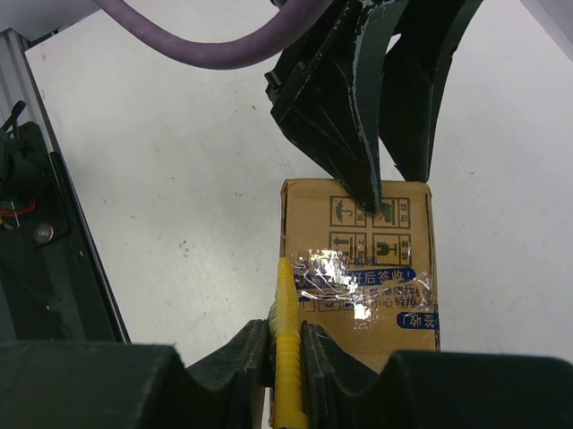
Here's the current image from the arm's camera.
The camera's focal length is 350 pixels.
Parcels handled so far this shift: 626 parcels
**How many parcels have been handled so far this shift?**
So far, 626 parcels have been handled this shift.

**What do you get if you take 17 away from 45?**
28

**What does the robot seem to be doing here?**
It seems to be handling a cardboard box on a pale surface.

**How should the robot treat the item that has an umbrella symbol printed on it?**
Keep it dry and grip gently

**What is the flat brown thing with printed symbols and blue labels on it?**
A cardboard box

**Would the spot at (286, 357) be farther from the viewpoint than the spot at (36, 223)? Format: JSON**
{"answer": false}

